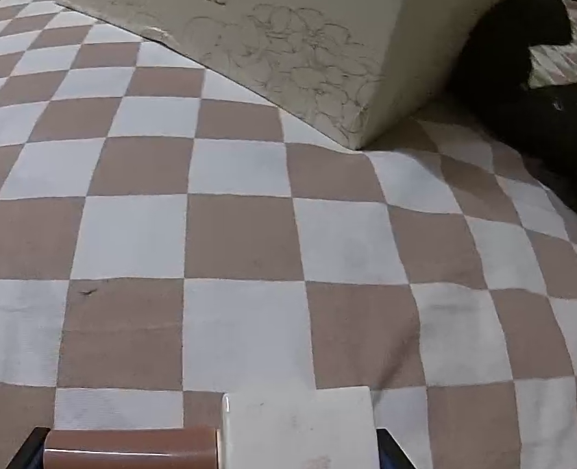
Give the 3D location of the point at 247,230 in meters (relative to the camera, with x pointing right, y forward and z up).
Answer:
(-0.015, 0.153, 0.002)

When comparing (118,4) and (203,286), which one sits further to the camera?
(118,4)

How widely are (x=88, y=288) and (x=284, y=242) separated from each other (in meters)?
0.07

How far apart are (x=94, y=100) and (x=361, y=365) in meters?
0.18

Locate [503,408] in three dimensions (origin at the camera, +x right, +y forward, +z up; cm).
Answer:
(7.9, 12.8, -5.6)

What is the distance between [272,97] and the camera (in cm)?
21.3

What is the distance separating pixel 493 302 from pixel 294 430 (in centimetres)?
10.6

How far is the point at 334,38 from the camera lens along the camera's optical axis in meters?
0.17

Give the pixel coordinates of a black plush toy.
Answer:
(551,110)

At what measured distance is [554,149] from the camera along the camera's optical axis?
0.703 feet

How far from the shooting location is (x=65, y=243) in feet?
0.45

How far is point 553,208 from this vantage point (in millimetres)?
212

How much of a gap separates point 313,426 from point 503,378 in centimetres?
8.6

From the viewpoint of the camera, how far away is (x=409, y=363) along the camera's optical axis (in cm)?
13.1

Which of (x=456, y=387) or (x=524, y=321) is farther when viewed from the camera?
(x=524, y=321)

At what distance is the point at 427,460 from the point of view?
0.365 ft

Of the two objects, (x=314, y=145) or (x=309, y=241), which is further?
(x=314, y=145)

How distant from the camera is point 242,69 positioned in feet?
0.71
